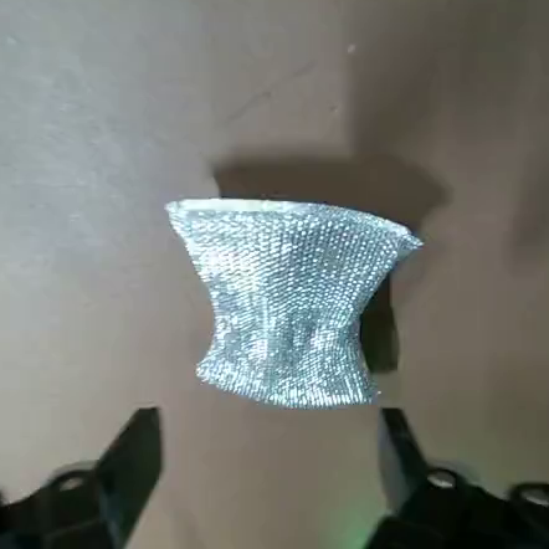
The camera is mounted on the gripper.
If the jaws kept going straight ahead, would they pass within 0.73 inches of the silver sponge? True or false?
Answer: False.
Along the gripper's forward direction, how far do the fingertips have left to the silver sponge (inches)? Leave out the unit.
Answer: 1.4
